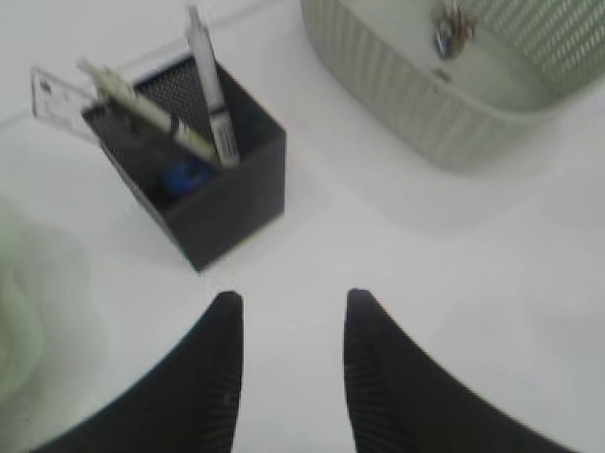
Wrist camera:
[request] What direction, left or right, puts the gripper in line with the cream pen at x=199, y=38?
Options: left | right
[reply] left
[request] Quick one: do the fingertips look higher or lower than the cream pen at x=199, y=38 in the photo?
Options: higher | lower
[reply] lower
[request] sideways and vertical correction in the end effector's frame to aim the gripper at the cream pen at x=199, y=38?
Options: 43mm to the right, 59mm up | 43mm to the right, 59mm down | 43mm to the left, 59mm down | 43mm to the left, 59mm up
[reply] 43mm to the left, 59mm up
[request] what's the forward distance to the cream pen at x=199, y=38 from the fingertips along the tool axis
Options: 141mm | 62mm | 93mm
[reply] 141mm
